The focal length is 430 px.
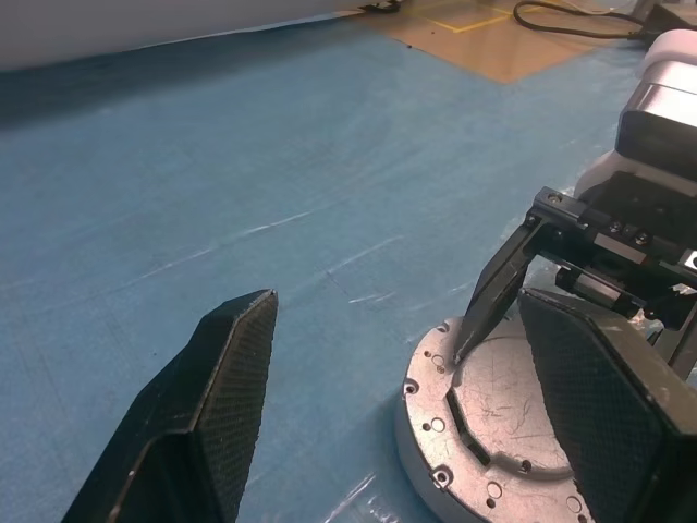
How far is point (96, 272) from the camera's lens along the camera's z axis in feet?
0.868

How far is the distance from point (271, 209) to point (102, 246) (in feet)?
0.380

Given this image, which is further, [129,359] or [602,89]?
[602,89]

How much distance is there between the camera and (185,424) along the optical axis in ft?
0.198

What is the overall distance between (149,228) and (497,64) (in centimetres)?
48.4

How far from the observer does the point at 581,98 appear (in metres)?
0.496

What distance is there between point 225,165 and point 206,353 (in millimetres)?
312

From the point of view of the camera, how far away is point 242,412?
0.078m

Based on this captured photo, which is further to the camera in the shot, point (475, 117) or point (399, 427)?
point (475, 117)

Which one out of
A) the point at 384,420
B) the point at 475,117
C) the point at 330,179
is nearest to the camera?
the point at 384,420

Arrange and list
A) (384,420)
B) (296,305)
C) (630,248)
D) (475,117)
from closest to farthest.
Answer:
(630,248)
(384,420)
(296,305)
(475,117)

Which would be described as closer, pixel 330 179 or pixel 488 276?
pixel 488 276

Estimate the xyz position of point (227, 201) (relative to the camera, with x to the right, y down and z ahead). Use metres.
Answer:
(-0.094, -0.050, 0.322)

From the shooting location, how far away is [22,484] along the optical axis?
0.181 metres

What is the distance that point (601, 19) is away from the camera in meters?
0.741

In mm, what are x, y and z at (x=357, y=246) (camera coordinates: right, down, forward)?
(4, -14, 295)

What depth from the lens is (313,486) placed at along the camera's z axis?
0.604 ft

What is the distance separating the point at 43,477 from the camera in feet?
0.600

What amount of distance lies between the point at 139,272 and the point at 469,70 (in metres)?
0.463

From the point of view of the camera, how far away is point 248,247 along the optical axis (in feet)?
0.946

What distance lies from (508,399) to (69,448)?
0.194 meters

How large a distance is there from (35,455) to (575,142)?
18.82 inches

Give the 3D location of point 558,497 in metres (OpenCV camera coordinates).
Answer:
(0.072, 0.081, 0.150)
